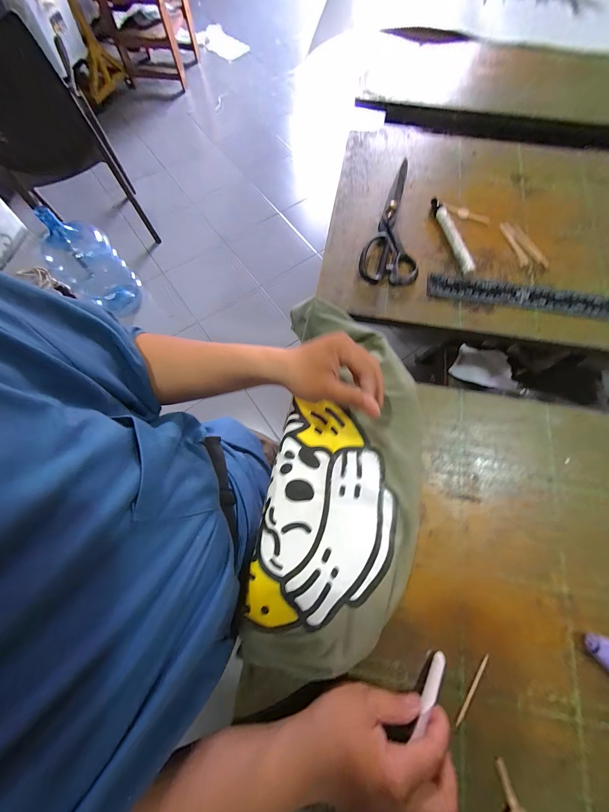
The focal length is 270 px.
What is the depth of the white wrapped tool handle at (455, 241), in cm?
41.0
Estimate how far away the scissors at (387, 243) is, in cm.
41.3
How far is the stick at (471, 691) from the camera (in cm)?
24.8
